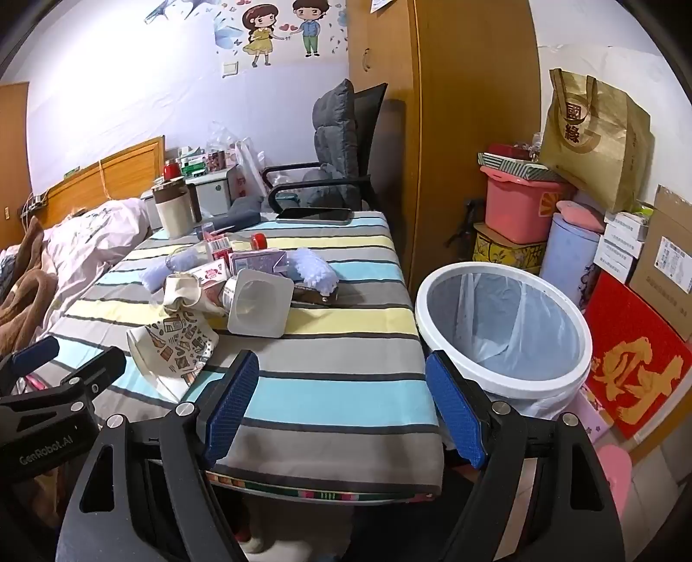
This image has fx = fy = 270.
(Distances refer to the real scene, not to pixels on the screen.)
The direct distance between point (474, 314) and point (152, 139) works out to 1593 mm.
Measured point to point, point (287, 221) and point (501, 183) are 606 mm apart.
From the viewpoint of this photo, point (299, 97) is 1141 mm away.
